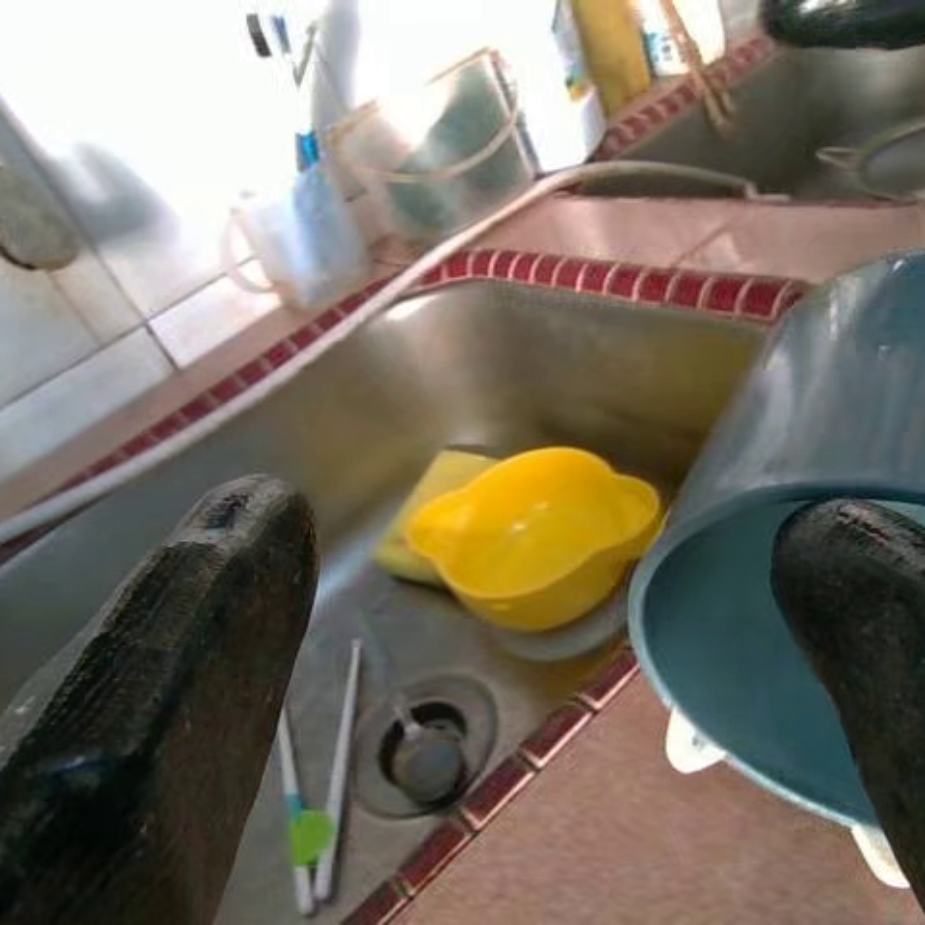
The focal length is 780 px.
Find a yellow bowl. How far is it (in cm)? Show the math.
Pixel: (532, 532)
Edge pixels: (462, 601), (606, 464)
Size in the image = sqrt((606 - 462)^2 + (601 - 464)^2) = 199 px
Real size ≈ 10.6 cm
Distance from the camera = focal length * real size / size in the image = 780 * 10.6 / 199 = 41.5 cm
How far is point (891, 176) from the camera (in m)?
0.618
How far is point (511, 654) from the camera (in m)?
0.430
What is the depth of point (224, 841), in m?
0.075
